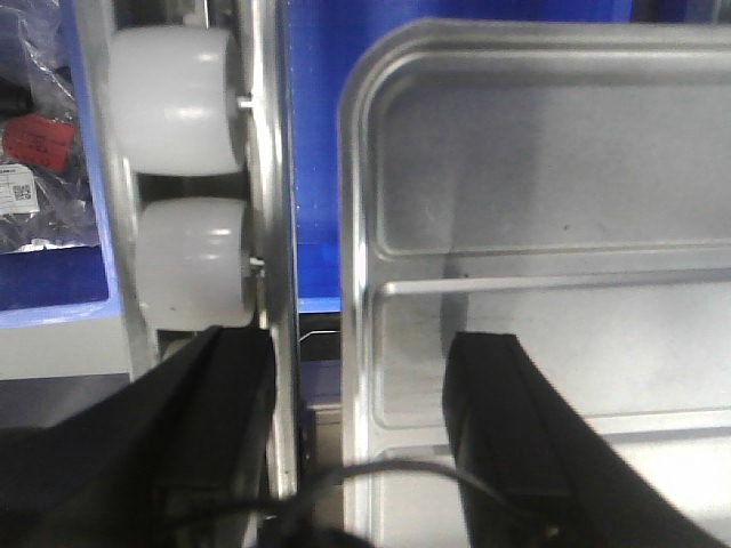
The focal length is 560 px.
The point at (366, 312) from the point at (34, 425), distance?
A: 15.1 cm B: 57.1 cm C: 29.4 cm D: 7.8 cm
A: 15.1 cm
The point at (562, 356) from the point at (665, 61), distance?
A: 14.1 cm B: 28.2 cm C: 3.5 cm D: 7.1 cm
D: 7.1 cm
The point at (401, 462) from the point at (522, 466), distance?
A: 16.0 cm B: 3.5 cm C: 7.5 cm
C: 7.5 cm
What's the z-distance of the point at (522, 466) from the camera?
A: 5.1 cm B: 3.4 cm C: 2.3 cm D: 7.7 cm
D: 7.7 cm
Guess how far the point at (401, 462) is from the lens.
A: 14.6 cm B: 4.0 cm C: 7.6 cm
A: 14.6 cm
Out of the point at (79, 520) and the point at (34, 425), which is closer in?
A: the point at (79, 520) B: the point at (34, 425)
A: the point at (79, 520)
